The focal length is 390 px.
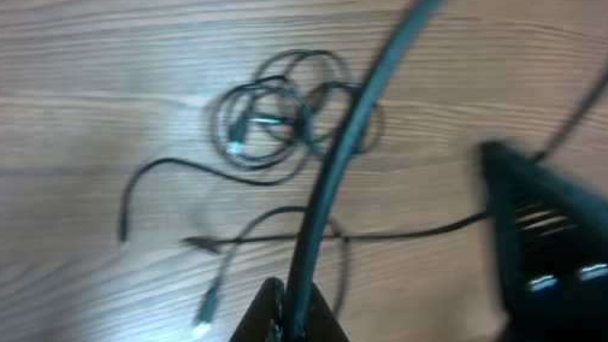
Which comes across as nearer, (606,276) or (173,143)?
(606,276)

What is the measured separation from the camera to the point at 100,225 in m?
0.389

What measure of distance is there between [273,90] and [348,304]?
0.283 meters

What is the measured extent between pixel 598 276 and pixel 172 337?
0.399m

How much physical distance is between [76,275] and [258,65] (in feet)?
0.941

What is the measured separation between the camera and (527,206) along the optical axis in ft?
0.584

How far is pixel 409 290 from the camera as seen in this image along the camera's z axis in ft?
1.771

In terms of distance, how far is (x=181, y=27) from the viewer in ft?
1.314

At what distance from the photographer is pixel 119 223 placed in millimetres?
395

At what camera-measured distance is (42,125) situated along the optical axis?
0.362 m

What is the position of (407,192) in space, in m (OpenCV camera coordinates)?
(0.137, 0.028, 0.524)

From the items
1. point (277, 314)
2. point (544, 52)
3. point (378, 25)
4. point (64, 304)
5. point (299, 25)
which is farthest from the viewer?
point (544, 52)

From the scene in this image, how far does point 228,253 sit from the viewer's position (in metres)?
0.441

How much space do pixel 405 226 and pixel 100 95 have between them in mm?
396

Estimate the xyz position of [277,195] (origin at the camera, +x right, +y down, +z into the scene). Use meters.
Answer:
(-0.031, 0.028, 0.456)

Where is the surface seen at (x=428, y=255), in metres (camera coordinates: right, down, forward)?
(0.171, 0.117, 0.546)

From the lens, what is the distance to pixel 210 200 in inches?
16.84

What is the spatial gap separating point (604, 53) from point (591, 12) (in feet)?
0.239

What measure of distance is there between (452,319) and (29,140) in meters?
0.573

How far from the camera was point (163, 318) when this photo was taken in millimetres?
420

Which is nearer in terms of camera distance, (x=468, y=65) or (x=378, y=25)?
(x=378, y=25)

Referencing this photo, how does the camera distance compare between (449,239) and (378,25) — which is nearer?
(378,25)

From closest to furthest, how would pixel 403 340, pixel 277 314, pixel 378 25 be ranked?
pixel 277 314 < pixel 378 25 < pixel 403 340
